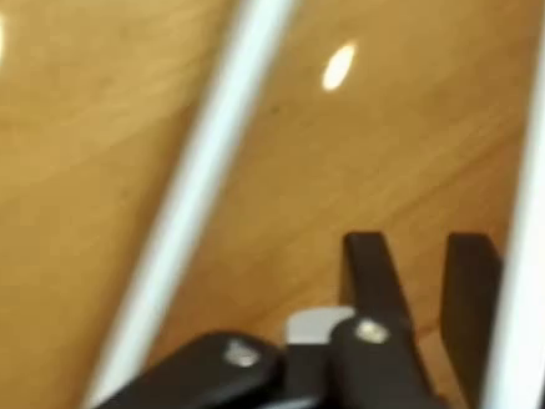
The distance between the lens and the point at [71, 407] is 0.215 metres.
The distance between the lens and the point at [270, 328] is 0.237 metres.
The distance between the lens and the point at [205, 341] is 0.123 metres.
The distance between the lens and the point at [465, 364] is 0.152 metres.
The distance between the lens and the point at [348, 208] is 0.229 metres.
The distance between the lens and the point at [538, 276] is 0.116 metres.
